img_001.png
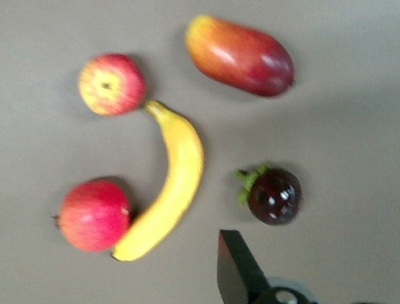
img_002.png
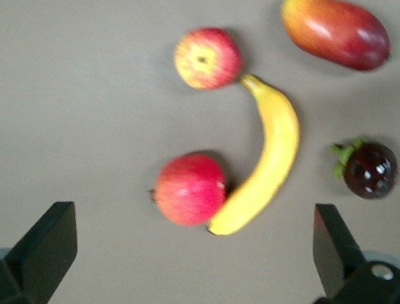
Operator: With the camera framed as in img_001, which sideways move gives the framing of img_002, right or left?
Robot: left
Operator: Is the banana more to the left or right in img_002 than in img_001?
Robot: right
